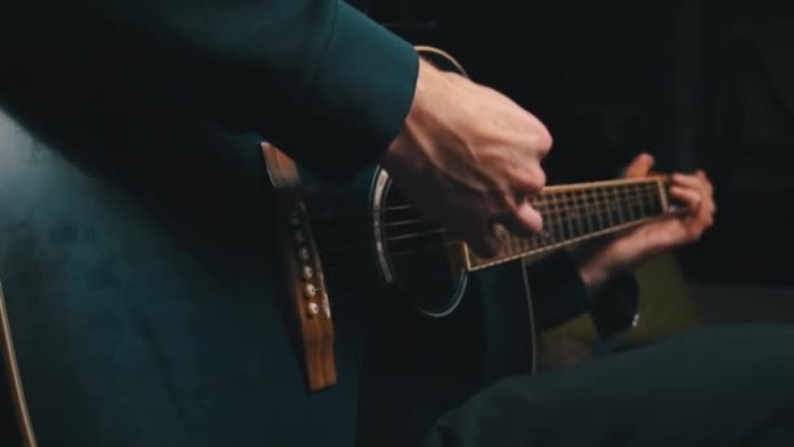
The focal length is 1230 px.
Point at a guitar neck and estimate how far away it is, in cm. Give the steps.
Location: (581, 215)
Endpoints: (466, 259), (667, 181)
Apparent span = √((667 - 466)² + (259 - 181)²) = 216 px
True span ≈ 25.0 cm
Depth = focal length · true span / apparent span = 1230 · 25.0 / 216 = 142.4 cm
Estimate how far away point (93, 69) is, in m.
0.955
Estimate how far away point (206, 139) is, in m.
1.010
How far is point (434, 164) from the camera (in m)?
1.047
